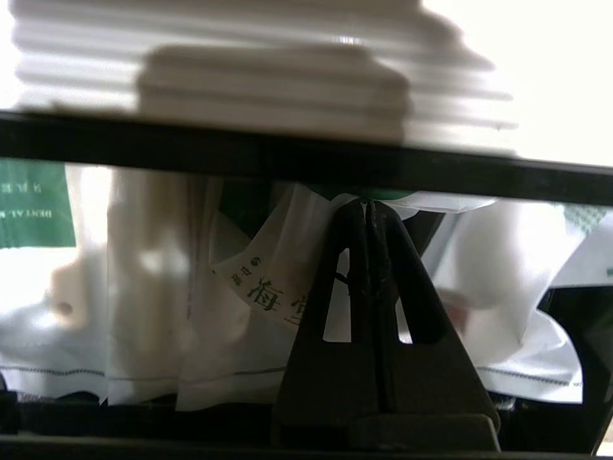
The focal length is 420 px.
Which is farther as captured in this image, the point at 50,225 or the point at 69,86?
the point at 50,225

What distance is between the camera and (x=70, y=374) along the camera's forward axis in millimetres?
144

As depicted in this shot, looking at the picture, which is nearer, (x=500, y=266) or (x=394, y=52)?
(x=394, y=52)

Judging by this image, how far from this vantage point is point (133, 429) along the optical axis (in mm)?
148

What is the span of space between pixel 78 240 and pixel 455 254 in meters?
0.115

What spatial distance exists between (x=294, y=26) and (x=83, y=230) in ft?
0.292

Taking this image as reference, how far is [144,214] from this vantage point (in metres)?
0.120

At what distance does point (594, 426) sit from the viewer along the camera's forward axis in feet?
0.422

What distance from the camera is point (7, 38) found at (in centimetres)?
7.2

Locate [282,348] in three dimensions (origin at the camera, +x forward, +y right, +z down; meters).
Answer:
(0.142, -0.008, 0.041)

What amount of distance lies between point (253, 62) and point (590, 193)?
0.070 m

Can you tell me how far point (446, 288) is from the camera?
13.4cm

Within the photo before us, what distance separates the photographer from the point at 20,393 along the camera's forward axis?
5.86 inches

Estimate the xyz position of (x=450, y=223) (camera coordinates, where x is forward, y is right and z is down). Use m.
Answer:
(0.128, 0.046, -0.002)

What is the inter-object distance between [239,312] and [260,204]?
0.126 feet

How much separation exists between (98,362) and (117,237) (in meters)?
0.049

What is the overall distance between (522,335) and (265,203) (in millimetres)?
86

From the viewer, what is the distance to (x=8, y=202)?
0.119m

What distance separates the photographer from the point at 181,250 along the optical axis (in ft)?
0.415

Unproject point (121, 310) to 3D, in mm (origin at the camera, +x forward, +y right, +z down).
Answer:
(132, -58, 25)
